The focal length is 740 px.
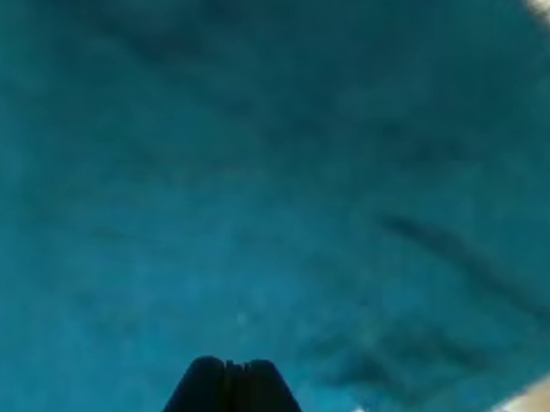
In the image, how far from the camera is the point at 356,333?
0.657 feet

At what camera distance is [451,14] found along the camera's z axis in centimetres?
13.7

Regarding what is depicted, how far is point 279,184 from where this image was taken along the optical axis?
0.163 metres

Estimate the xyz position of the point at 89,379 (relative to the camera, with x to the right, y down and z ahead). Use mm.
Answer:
(-52, 47, 206)

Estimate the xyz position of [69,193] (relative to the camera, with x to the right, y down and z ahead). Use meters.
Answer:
(-0.045, -0.003, 0.160)

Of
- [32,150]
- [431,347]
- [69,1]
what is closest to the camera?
[69,1]

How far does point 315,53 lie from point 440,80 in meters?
0.026

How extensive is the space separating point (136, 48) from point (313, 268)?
7.3 centimetres

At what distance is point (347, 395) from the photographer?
21.8 cm

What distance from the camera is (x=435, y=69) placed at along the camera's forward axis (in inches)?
5.73

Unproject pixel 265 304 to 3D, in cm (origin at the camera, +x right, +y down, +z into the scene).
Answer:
(-0.3, 2.4, 19.0)

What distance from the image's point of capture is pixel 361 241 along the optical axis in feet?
0.579

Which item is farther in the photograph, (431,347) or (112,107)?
(431,347)

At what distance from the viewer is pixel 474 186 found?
0.168 m

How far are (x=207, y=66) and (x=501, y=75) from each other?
0.059 m

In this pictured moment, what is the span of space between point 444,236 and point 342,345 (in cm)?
4.5

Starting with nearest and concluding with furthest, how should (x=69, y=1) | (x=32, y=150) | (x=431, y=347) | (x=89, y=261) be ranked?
1. (x=69, y=1)
2. (x=32, y=150)
3. (x=89, y=261)
4. (x=431, y=347)

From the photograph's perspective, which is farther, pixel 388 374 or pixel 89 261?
pixel 388 374

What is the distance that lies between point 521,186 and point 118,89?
9.2 centimetres

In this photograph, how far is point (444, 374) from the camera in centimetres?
21.5

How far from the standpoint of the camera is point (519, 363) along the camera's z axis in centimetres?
21.3

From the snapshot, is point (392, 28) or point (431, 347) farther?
point (431, 347)

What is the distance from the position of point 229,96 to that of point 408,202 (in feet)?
0.165
